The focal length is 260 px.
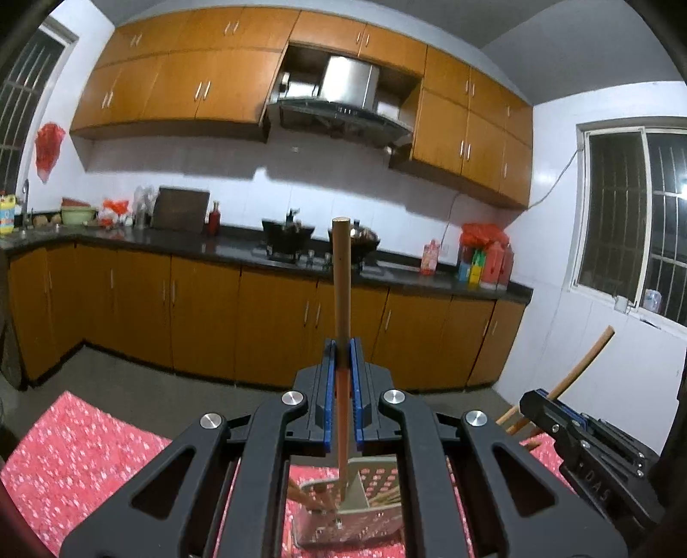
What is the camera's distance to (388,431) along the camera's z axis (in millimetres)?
67

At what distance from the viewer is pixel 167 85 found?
1.03m

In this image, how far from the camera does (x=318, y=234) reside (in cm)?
181.3

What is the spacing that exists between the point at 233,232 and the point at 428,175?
1.43 meters

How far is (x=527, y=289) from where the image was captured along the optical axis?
1659mm

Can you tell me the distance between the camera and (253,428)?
61mm

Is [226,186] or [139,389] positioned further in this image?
[226,186]

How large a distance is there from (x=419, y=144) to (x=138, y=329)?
6.558ft

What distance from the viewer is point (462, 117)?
1444mm

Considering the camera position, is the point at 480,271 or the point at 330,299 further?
the point at 480,271

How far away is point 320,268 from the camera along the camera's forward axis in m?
1.31

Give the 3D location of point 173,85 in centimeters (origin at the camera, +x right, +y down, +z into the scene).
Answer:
(-104.1, -119.3, 104.4)

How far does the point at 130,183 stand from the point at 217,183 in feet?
2.52

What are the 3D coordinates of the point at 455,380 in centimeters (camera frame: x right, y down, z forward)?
(79.3, 71.2, 165.6)

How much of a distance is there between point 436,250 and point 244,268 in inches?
54.10

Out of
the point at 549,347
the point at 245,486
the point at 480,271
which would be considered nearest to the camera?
the point at 245,486

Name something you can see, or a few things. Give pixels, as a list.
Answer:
- red flowered cloth [86,442]

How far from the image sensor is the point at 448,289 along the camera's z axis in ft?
4.82
